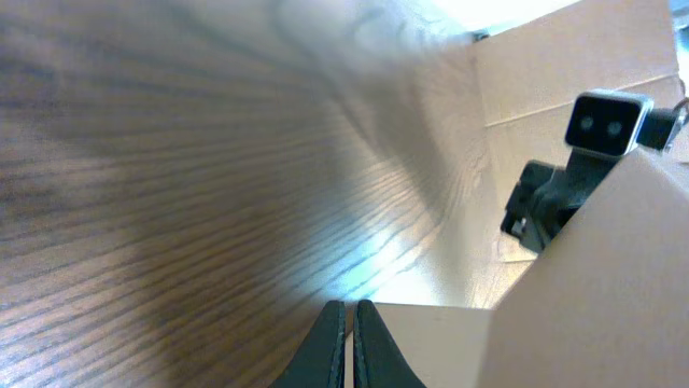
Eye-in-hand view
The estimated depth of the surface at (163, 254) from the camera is 15.1 cm.
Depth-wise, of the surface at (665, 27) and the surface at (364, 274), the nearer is the surface at (364, 274).
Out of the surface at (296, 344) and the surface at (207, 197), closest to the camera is the surface at (207, 197).
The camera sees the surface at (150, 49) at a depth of 15.5 cm.
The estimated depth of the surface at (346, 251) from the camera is 27.9 cm.
